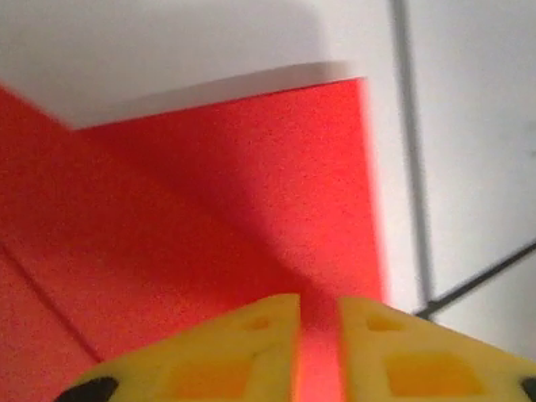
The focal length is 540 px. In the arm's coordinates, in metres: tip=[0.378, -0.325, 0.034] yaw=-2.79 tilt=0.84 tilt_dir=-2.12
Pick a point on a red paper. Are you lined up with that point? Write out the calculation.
Red paper: pixel (190, 192)
Where the gripper would land if lowered straight down: (260, 300)
Error right in the image ≈ -0.015 m
Error up in the image ≈ 0.023 m
Image right, in the arm's axes = (cos(yaw), sin(yaw)) = (cos(-2.79), sin(-2.79)) = (-0.939, -0.344)
Image up, in the arm's axes = (-sin(yaw), cos(yaw)) = (0.344, -0.939)
Move = error right * image right + error up * image up = -0.015 * (-0.939, -0.344) + 0.023 * (0.344, -0.939) = (0.022, -0.016) m
Goal = tip + move = (0.378, -0.325) + (0.022, -0.016) = (0.400, -0.341) m
Distance to move = sqrt(0.022^2 + (-0.016)^2) = 0.027 m
Lined up (within 0.02 m)? 0.027 >= 0.02, so no
